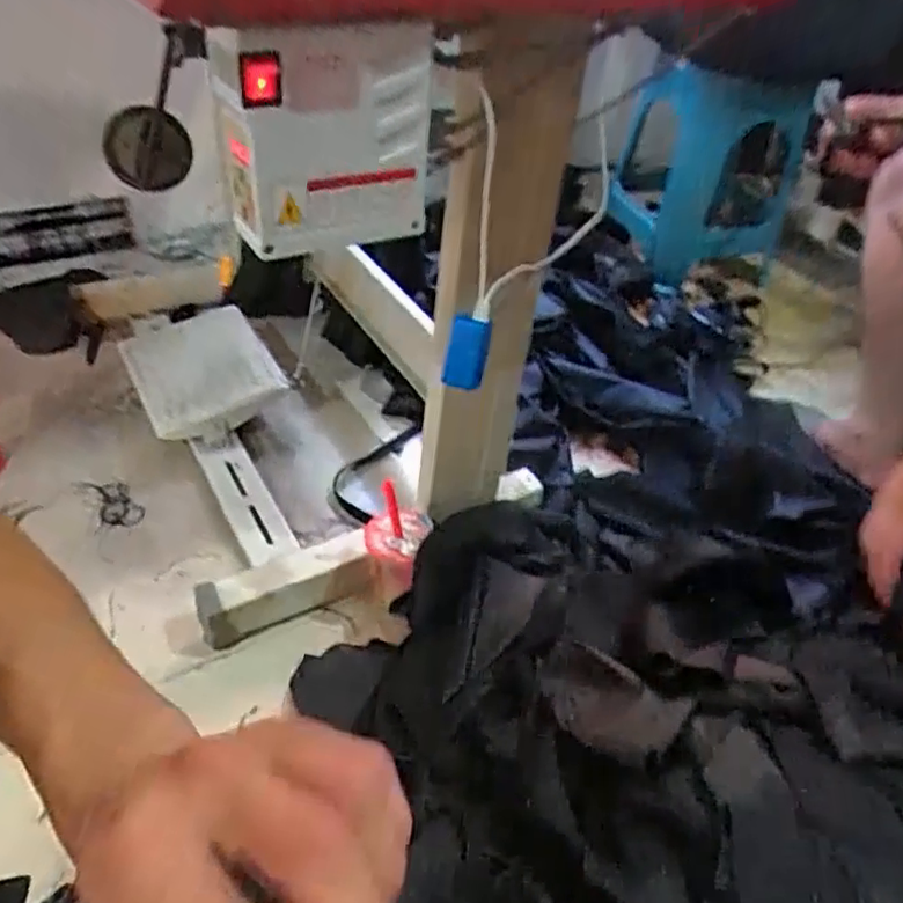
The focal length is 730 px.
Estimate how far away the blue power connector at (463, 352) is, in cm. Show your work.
Endpoints: (474, 317), (459, 389)
Real span ≈ 6.6 cm
Apparent span = √((474 - 459)² + (389 - 317)²) = 74 px
Distance from the camera = focal length × real span / apparent span = 730 × 6.6 / 74 = 65.1 cm
